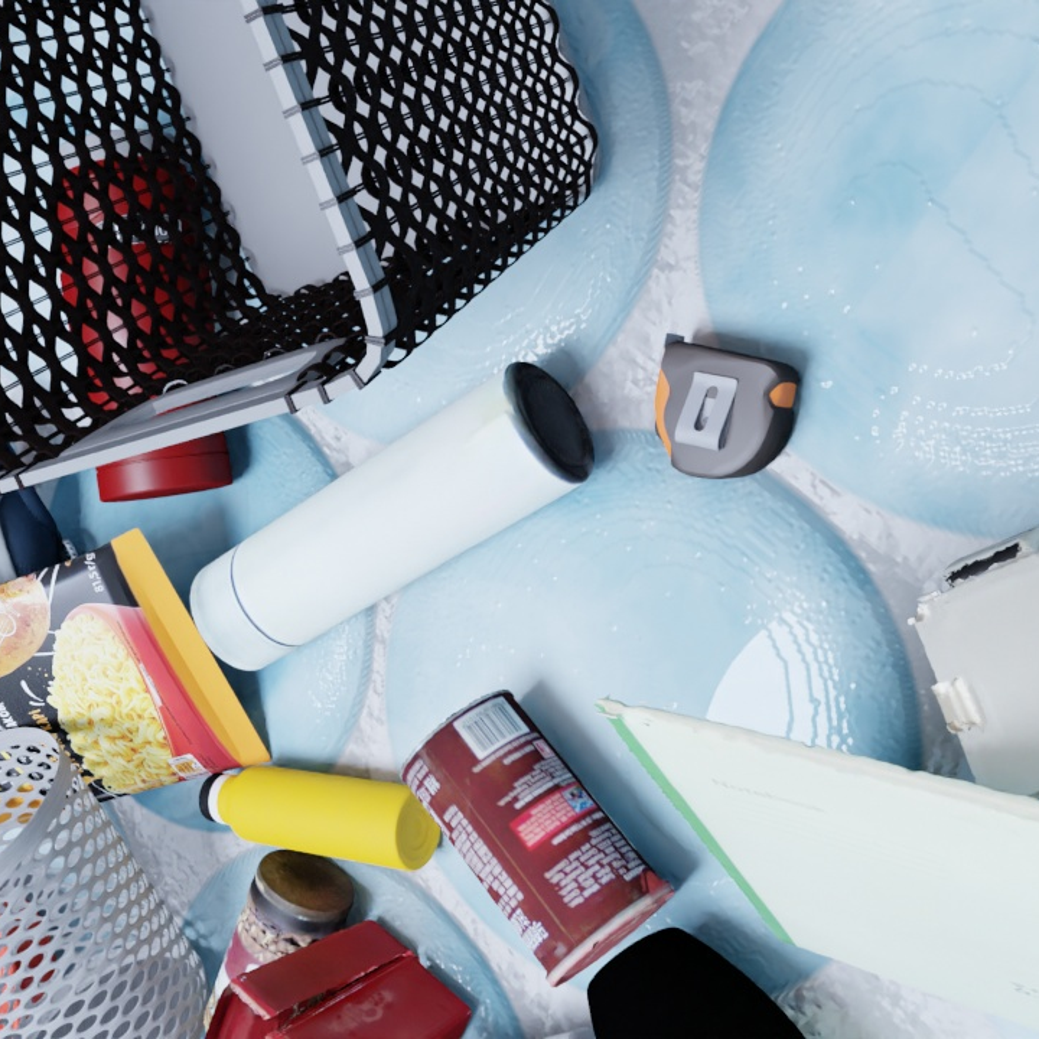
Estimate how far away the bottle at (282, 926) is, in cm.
73.1
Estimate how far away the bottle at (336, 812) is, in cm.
72.1
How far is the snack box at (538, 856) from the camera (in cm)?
62.3
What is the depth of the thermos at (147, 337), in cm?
76.6
